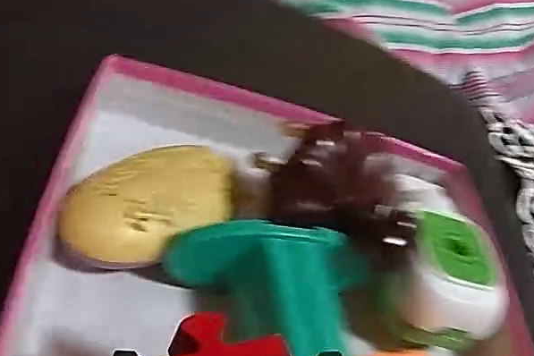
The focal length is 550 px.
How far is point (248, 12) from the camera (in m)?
0.391
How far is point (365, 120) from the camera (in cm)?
33.9
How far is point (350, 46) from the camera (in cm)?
41.4
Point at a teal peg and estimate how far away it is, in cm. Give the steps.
Pixel: (266, 276)
Edges: (228, 221), (340, 353)
Size in the image = √((340 − 228)² + (353 − 221)²) = 173 px
Physical size ≈ 5.5 cm
Depth = focal length × physical size ÷ size in the image = 550 × 5.5 ÷ 173 = 17.5 cm
